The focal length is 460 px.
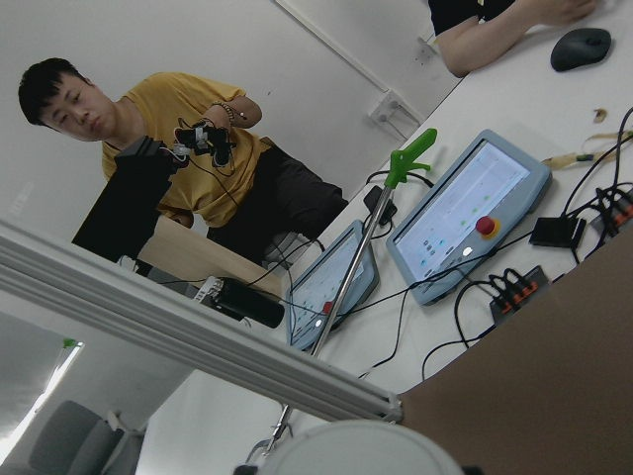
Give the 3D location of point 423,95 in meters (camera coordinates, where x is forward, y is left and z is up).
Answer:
(2.338, -0.542, 0.718)

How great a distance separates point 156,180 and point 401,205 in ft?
1.86

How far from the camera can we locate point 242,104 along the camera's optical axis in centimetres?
151.7

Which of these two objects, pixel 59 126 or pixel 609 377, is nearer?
pixel 609 377

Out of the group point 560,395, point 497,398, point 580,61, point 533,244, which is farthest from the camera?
point 580,61

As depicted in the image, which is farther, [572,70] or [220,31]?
[220,31]

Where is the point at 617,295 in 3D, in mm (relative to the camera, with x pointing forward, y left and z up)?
(451, -296, -59)

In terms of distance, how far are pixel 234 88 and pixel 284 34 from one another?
75.2cm

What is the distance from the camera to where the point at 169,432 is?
1464 mm

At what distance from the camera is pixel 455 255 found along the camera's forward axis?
0.77m

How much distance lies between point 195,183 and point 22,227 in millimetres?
1192

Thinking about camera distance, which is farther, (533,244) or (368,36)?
(368,36)

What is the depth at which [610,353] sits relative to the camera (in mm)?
431

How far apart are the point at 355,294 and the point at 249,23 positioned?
1603 millimetres

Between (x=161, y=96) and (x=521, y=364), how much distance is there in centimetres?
136.0

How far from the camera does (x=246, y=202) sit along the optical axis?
1595mm

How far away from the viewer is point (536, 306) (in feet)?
1.70

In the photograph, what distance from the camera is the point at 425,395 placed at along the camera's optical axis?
22.80 inches

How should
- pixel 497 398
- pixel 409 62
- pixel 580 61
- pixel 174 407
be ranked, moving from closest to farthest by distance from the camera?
1. pixel 497 398
2. pixel 580 61
3. pixel 174 407
4. pixel 409 62

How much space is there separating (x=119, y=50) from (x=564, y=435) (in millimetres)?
2254

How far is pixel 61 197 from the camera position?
248.7cm

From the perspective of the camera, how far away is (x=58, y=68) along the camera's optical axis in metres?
1.40

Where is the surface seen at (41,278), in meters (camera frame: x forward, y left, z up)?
(0.413, 0.250, -0.038)
